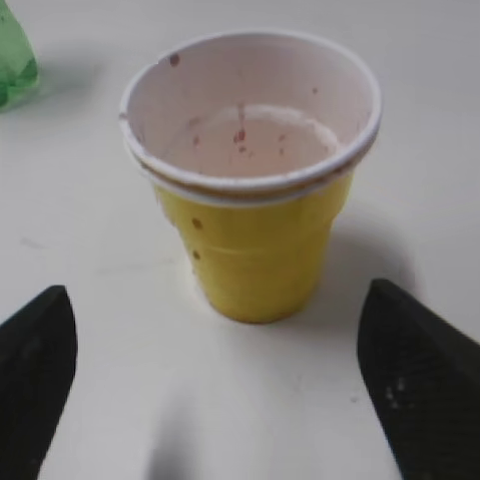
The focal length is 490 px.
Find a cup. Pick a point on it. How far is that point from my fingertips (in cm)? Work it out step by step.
Where the fingertips would meet: at (219, 325), depth ≈ 12.1 cm
Cup: at (250, 127), depth ≈ 17.2 cm
Ahead = object depth − fingertip depth = 17.2 − 12.1 = 5.1 cm
Right of the fingertips ≈ 1.0 cm
Down from the fingertips ≈ -5.9 cm
Straight-line distance = √(ahead² + right² + down²) = √(5.1² + 1.0² + (-5.9)²) = 7.9 cm
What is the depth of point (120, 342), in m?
0.178
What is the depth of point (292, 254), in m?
0.141
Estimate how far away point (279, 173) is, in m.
0.173
